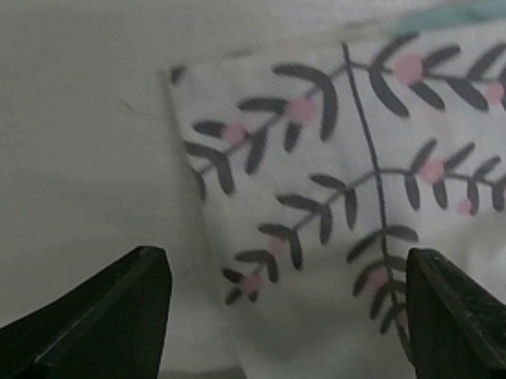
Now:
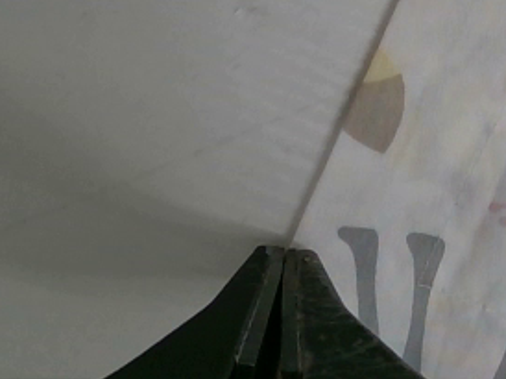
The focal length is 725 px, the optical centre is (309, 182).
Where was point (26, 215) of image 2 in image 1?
out of view
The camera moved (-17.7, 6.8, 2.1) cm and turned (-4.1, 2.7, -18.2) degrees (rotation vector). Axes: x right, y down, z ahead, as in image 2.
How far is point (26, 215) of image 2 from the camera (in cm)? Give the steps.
In image 1: out of view, so can't triangulate
Estimated depth ≈ 14.5 cm
